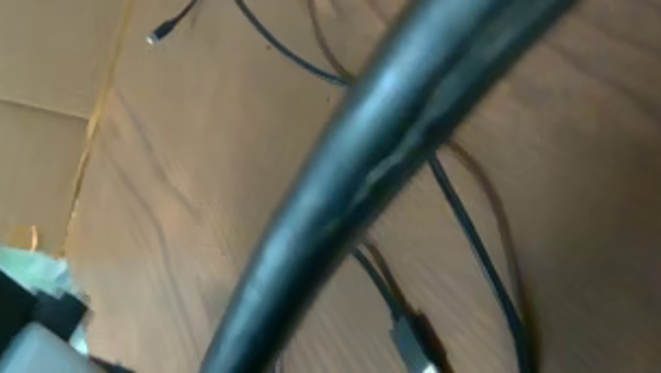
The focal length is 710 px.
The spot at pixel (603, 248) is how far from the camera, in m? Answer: Roughly 0.255 metres.
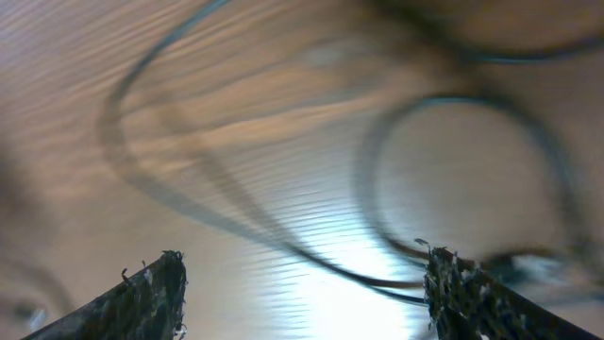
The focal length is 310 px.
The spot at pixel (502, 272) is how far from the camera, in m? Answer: Roughly 0.177 metres.
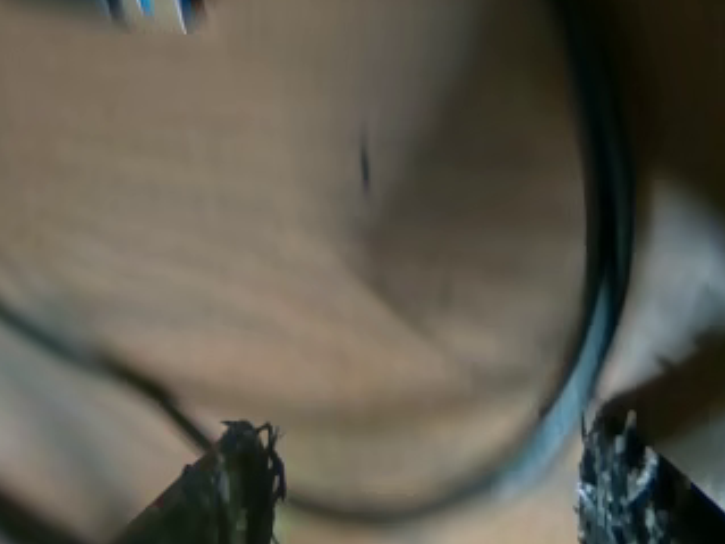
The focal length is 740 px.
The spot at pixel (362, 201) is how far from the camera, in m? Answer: Roughly 0.098 metres.
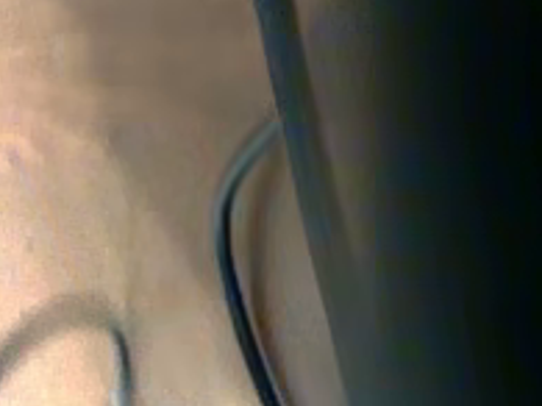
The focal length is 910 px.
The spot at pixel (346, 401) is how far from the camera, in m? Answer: Roughly 0.191 metres.
